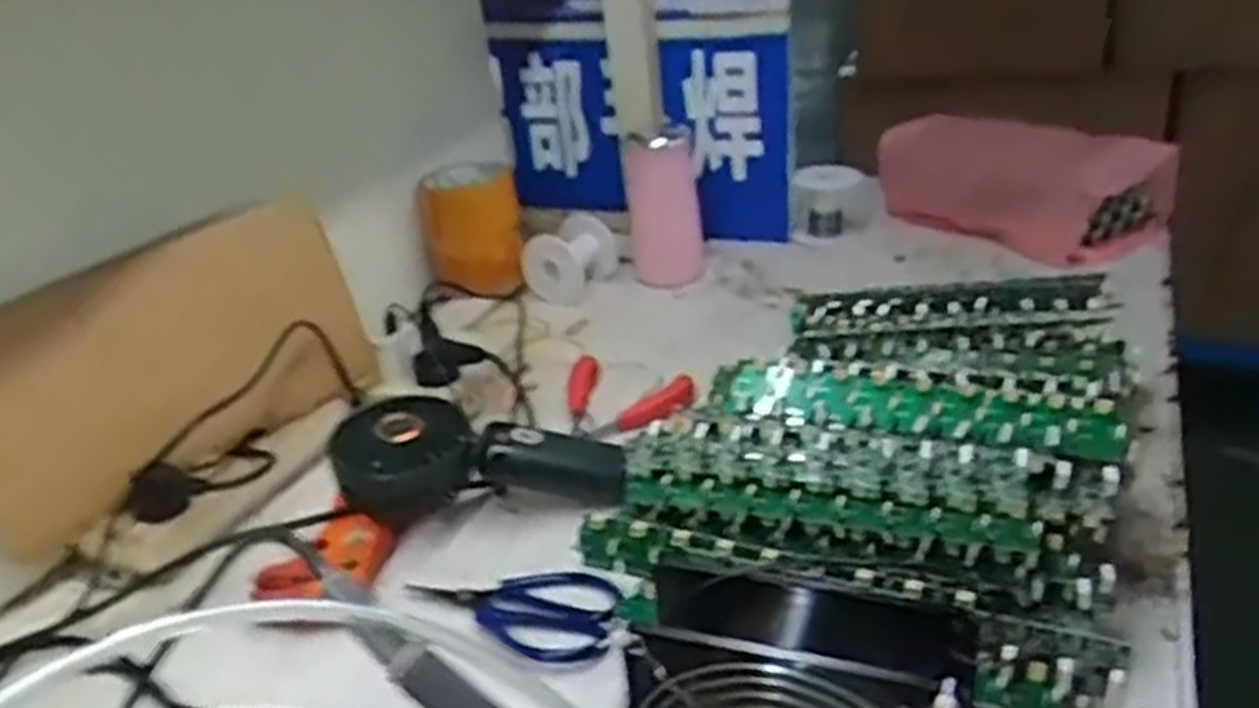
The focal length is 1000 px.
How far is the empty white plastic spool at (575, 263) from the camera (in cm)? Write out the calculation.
Endpoints: (527, 287), (611, 231)
True size ≈ 9.4 cm
Apparent size = √((611 − 527)² + (287 − 231)²) = 101 px
Distance from the camera = focal length × true size / apparent size = 1000 × 9.4 / 101 = 93.1 cm
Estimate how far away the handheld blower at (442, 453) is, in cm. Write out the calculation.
Endpoints: (334, 475), (621, 447)
True size ≈ 18.3 cm
Apparent size = √((621 − 334)² + (475 − 447)²) = 288 px
Distance from the camera = focal length × true size / apparent size = 1000 × 18.3 / 288 = 63.5 cm
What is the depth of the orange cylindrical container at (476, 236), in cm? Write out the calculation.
Endpoints: (472, 161), (473, 293)
True size ≈ 12.0 cm
Apparent size = √((473 − 472)² + (293 − 161)²) = 132 px
Distance from the camera = focal length × true size / apparent size = 1000 × 12.0 / 132 = 90.9 cm
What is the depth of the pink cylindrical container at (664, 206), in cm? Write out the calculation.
Endpoints: (662, 128), (676, 287)
True size ≈ 14.7 cm
Apparent size = √((676 − 662)² + (287 − 128)²) = 160 px
Distance from the camera = focal length × true size / apparent size = 1000 × 14.7 / 160 = 91.9 cm
